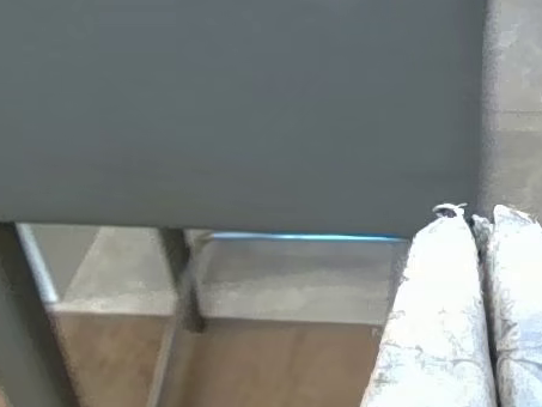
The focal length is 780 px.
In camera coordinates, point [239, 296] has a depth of 1.25 m.
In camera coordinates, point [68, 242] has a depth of 1.30 m.
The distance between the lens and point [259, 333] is 1.18 m.
